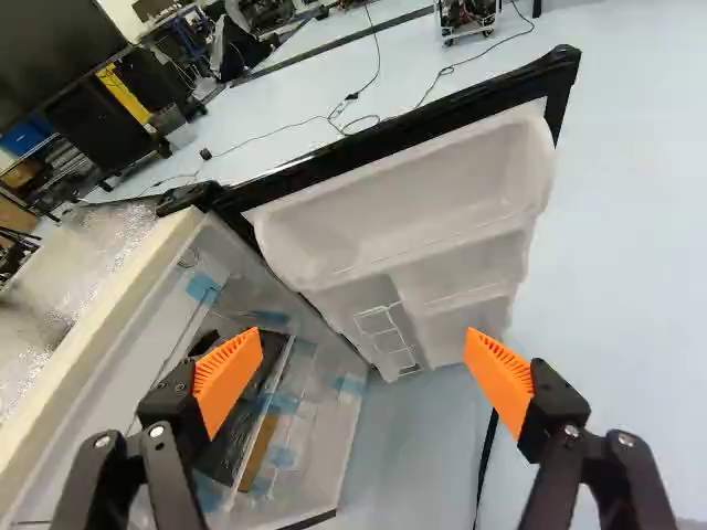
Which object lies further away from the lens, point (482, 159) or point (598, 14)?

Point (598, 14) is the more distant one.

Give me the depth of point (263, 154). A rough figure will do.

231cm.

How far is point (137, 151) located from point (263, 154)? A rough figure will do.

It's about 204cm.

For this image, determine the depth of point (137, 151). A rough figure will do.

Approximately 310cm.

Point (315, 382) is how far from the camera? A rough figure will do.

It's about 81cm away.

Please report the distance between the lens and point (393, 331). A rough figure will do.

Around 59cm.

